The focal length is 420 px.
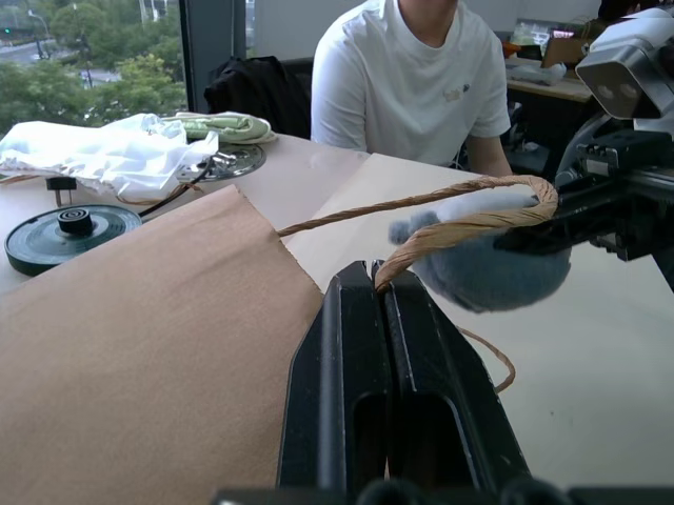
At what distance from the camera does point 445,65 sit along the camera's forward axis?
82.9 centimetres

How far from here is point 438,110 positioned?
85.4 cm

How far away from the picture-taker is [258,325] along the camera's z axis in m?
0.109

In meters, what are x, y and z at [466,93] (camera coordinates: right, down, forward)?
(0.275, -0.345, 0.855)

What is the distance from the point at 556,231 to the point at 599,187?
0.029m

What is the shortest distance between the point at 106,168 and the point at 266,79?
47.1cm

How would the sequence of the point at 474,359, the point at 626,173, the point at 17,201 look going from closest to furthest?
the point at 474,359 → the point at 626,173 → the point at 17,201

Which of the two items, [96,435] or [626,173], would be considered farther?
[626,173]

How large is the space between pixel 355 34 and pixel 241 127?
0.962 feet

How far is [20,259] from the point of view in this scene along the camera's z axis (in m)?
0.366

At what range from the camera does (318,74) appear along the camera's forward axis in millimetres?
813

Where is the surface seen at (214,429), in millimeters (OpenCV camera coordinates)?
(-25, 37, 90)

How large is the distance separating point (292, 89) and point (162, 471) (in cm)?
90.1

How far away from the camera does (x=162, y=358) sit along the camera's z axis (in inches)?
4.19

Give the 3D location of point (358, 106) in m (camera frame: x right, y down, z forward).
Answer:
(0.051, -0.307, 0.834)

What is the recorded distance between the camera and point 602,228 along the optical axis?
17.4cm

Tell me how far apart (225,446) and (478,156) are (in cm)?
93.1

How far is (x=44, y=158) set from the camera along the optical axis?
0.518m

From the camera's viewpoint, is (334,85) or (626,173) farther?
(334,85)

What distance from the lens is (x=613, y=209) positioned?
17.1 cm

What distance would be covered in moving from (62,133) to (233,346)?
0.608 m

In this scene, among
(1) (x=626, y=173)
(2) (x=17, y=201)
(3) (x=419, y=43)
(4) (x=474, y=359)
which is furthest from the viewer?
(3) (x=419, y=43)

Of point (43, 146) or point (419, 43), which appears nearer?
point (43, 146)
